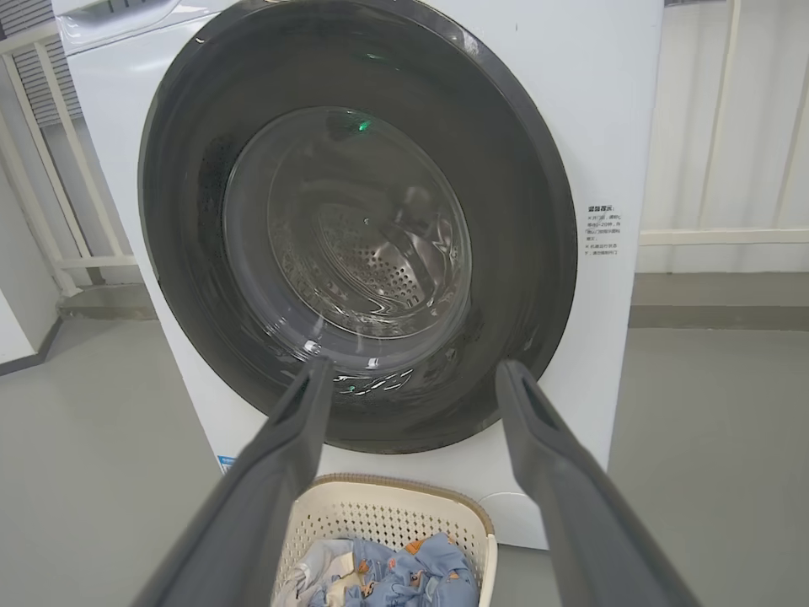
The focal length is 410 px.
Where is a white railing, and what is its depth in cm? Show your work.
Location: (22, 43)
Endpoints: (6, 39), (93, 267)
Apparent size = sqrt((93 - 6)^2 + (267 - 39)^2) = 244 px
Real size ≈ 80.3 cm
Depth = focal length * real size / apparent size = 410 * 80.3 / 244 = 134.9 cm
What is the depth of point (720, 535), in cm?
56.7
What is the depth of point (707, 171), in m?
1.050
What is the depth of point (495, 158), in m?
0.332
